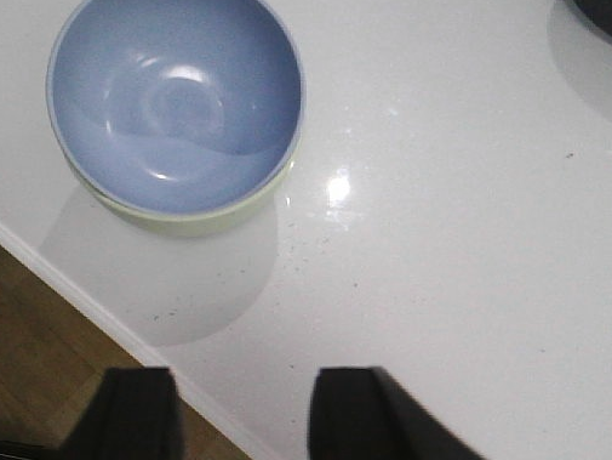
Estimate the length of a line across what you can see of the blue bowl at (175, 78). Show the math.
True size ≈ 13.3 cm
Edges: (47, 100), (302, 100)
Size in the image = 302 - 47 = 255 px
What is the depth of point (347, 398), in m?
0.099
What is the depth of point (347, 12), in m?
0.441
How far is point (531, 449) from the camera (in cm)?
30.6
